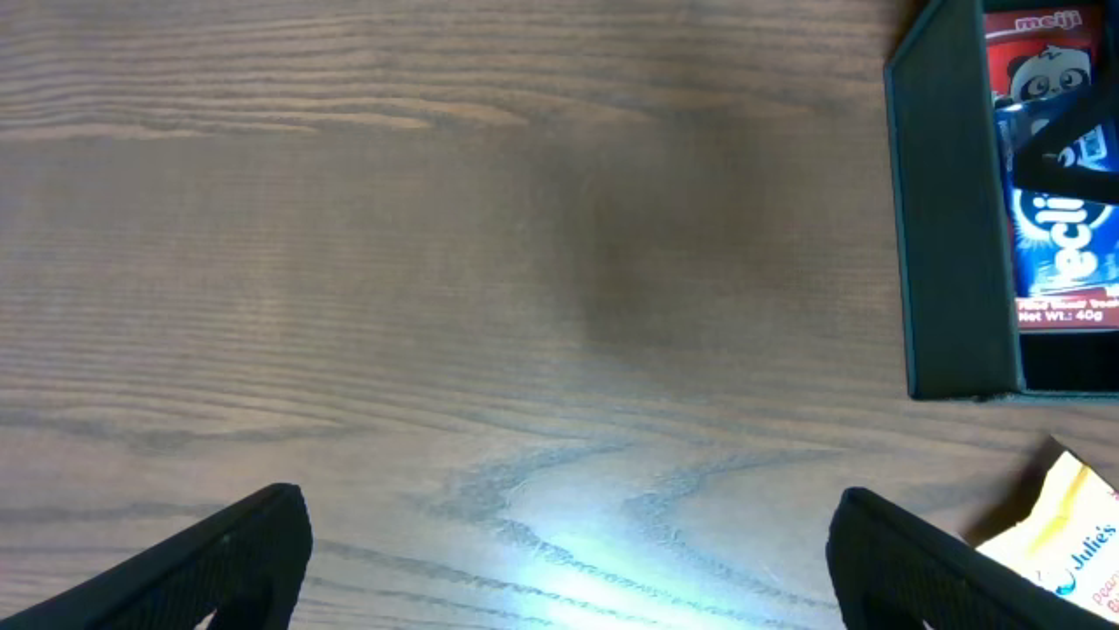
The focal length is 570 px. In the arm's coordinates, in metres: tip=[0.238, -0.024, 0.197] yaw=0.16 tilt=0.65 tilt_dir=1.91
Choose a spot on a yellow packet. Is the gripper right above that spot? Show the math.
Yellow packet: pixel (1058, 548)
Going straight down, the gripper lands at: (612, 451)
Error right in the picture ~ 0.197 m
Error up in the picture ~ -0.037 m
Picture right, in the arm's axes = (cos(yaw), sin(yaw)) = (cos(0.16), sin(0.16)) = (0.987, 0.159)
Picture up, in the arm's axes = (-sin(yaw), cos(yaw)) = (-0.159, 0.987)
Move = error right * picture right + error up * picture up = 0.197 * (0.987, 0.159) + (-0.037) * (-0.159, 0.987) = (0.200, -0.005) m
New position = tip + move = (0.238, -0.024) + (0.200, -0.005) = (0.438, -0.029) m
Distance to move = sqrt(0.200**2 + (-0.005)**2) = 0.200 m
Lined up (within 0.02 m)? 0.200 >= 0.02, so no
